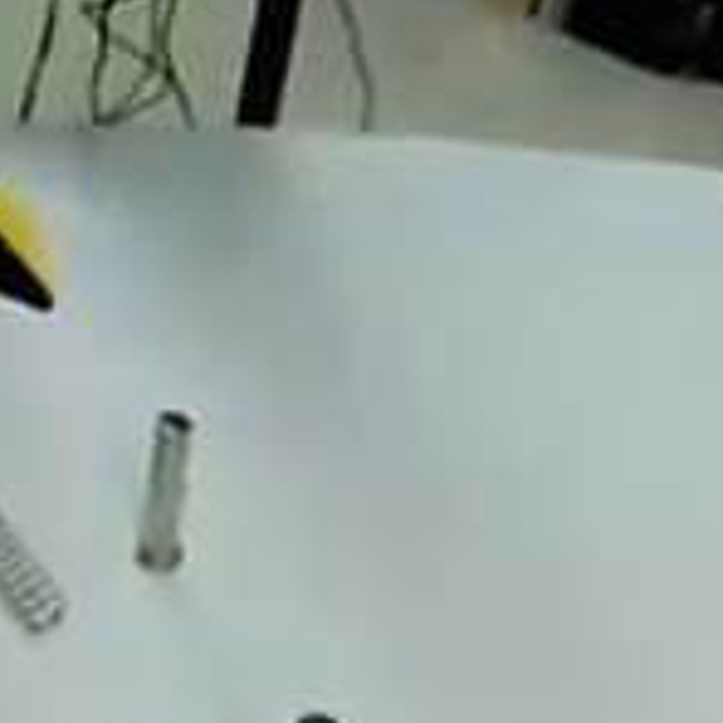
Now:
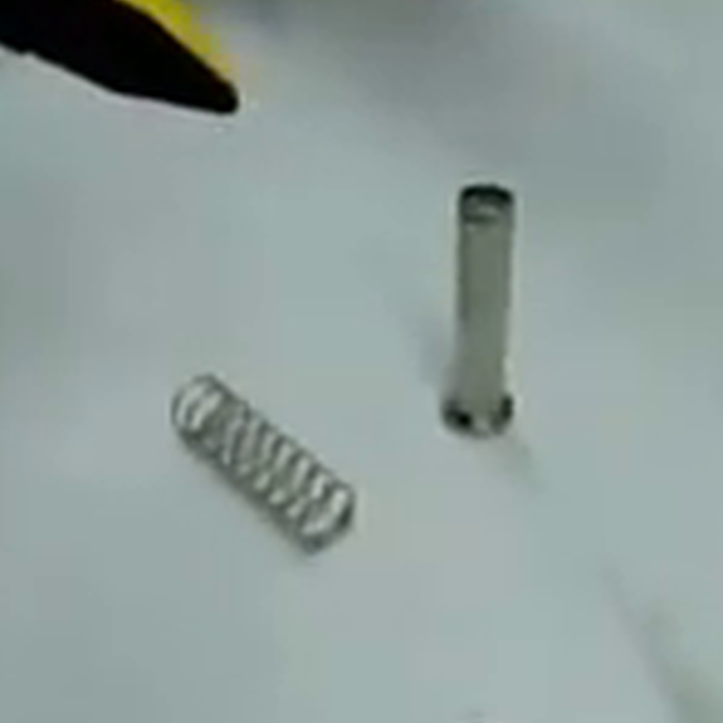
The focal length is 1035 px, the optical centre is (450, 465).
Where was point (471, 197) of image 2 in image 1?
[165, 420]
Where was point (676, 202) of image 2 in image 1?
[358, 405]
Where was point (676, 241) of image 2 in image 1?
[345, 440]
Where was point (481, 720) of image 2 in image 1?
out of view
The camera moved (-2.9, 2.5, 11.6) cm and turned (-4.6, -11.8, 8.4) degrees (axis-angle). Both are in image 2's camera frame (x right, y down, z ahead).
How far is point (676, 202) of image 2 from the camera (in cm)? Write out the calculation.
Same point in image 1: (358, 405)
Lens distortion: too large to triangulate
Depth by eye ≈ 33.1 cm
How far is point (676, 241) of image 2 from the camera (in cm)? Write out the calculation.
Same point in image 1: (345, 440)
Lens distortion: too large to triangulate
Depth by eye ≈ 30.9 cm
